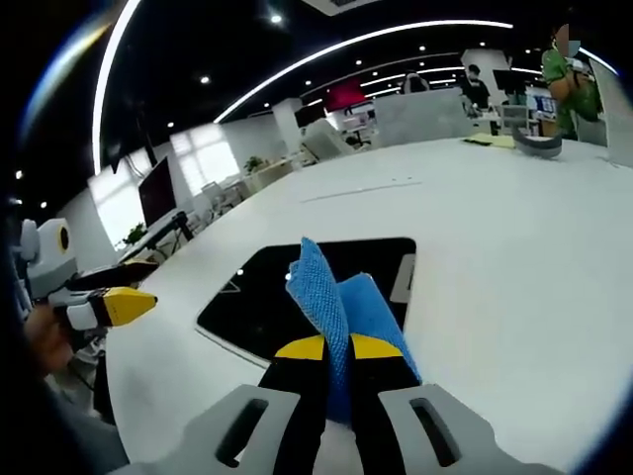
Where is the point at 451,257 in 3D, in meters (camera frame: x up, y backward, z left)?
(-0.013, -0.170, -0.114)

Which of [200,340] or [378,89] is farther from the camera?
[378,89]

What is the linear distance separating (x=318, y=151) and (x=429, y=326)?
192.0cm

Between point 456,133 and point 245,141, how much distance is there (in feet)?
17.978

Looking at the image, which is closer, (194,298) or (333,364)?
(333,364)

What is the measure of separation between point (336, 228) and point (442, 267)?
17.2cm

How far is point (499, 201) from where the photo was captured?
0.213m

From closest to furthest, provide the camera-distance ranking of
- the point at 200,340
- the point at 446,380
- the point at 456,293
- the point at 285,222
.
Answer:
the point at 446,380 → the point at 456,293 → the point at 200,340 → the point at 285,222

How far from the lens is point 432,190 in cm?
30.9

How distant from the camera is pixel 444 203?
261 mm

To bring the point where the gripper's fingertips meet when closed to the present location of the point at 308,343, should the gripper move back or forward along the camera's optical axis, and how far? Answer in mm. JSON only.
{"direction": "back", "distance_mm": 37}

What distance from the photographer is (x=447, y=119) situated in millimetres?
728

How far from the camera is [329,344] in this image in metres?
0.093

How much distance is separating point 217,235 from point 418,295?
0.548 meters

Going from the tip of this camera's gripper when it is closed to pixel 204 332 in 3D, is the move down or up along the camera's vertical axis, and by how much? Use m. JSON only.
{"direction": "down", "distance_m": 0.044}

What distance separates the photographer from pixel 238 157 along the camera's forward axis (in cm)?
471.6

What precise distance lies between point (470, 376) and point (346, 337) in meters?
0.079

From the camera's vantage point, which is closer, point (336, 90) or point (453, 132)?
point (453, 132)

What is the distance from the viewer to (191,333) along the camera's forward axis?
193 mm

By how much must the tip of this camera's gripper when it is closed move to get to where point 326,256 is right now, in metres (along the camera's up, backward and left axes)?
(0.040, -0.111, 0.013)

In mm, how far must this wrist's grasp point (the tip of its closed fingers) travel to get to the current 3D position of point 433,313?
64

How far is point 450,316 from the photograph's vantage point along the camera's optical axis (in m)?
0.122

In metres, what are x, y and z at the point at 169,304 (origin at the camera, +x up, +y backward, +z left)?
(-0.106, -0.275, 0.276)

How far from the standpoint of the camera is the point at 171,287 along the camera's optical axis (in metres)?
0.335

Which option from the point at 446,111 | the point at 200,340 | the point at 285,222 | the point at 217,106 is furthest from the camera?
the point at 217,106

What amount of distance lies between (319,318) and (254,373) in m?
0.088

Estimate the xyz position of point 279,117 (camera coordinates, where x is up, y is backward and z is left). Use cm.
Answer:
(378.5, -533.3, 146.3)
